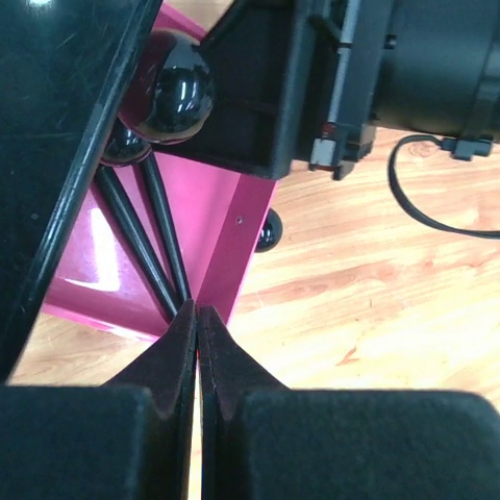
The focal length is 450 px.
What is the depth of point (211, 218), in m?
0.294
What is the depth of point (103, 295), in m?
0.267
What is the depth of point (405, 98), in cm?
15.7
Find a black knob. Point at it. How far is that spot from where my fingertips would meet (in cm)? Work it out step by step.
Where the fingertips would meet: pixel (201, 310), depth ≈ 14.9 cm
Black knob: pixel (169, 98), depth ≈ 13.4 cm
Forward = object depth - fingertip depth = 13.4 - 14.9 = -1.5 cm
Right of the fingertips ≈ -1.0 cm
Down from the fingertips ≈ -6.5 cm
Total distance = √(forward² + right² + down²) = √((-1.5)² + (-1.0)² + (-6.5)²) = 6.7 cm
